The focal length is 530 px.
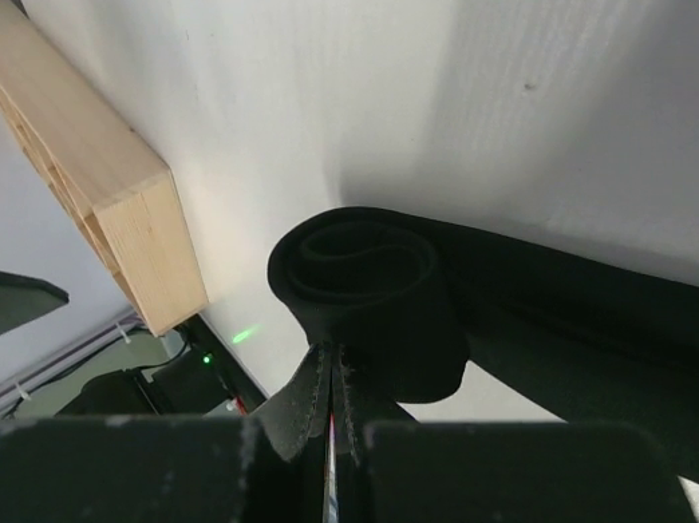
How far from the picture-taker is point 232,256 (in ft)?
1.098

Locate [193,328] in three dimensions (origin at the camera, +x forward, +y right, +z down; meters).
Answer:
(0.530, -0.165, 0.071)

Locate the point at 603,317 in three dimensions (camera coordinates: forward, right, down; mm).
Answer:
(114, 55, 12)

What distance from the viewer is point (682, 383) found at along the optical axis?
0.104 m

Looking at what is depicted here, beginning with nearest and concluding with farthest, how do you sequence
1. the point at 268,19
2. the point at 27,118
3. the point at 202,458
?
the point at 202,458
the point at 268,19
the point at 27,118

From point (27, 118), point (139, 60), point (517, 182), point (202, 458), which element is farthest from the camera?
point (27, 118)

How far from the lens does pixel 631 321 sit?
109mm

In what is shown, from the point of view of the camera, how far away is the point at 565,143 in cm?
10.8

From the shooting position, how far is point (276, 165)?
8.52 inches

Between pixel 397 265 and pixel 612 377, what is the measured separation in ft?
0.191

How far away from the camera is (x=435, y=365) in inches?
5.30

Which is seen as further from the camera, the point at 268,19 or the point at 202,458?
the point at 268,19

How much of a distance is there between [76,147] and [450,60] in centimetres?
30.8

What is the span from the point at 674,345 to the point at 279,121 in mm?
147

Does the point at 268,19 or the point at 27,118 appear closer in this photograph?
the point at 268,19

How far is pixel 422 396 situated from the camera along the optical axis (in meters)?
0.139

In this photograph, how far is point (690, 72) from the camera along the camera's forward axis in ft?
0.275

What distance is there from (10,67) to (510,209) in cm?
43.1

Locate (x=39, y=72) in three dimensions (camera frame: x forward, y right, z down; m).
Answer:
(0.391, -0.244, -0.148)

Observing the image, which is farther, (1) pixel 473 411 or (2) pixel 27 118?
(2) pixel 27 118

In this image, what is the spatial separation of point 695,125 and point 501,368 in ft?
0.250

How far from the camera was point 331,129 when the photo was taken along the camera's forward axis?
0.559 feet

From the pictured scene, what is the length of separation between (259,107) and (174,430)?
0.184 m
